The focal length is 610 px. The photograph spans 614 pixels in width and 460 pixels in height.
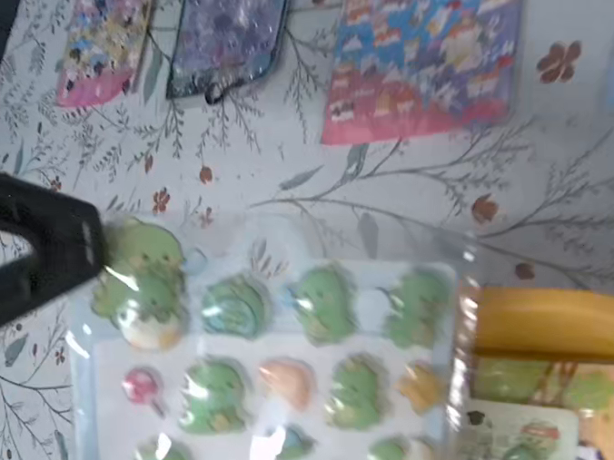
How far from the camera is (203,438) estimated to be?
140mm

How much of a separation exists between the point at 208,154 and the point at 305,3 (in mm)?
94

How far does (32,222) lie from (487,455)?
14.5 cm

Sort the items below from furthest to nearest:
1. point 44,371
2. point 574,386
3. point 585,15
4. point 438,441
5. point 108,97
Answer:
point 108,97 → point 44,371 → point 585,15 → point 574,386 → point 438,441

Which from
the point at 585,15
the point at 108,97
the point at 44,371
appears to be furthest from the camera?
the point at 108,97

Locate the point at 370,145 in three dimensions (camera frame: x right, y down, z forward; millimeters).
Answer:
(30, -35, 303)

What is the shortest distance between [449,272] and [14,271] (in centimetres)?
9.1

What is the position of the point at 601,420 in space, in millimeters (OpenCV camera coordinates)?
(85, 52, 170)

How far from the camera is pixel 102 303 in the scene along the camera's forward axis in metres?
0.137

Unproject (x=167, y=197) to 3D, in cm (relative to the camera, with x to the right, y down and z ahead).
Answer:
(-8.6, -1.6, 38.5)

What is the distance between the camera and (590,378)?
0.175 metres

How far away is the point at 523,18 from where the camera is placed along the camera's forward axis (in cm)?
27.6

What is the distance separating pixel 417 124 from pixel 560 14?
0.069 metres

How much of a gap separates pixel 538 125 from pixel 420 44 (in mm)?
74

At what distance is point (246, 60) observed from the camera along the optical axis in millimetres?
375

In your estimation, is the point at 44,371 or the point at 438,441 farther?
the point at 44,371

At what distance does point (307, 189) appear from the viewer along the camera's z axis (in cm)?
31.9

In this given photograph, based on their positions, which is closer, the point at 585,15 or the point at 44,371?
the point at 585,15

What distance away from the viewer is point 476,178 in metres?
0.264

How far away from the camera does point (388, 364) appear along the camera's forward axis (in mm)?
136

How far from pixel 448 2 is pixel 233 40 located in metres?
0.137

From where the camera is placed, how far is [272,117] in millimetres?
350

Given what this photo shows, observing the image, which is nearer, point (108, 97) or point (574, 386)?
point (574, 386)
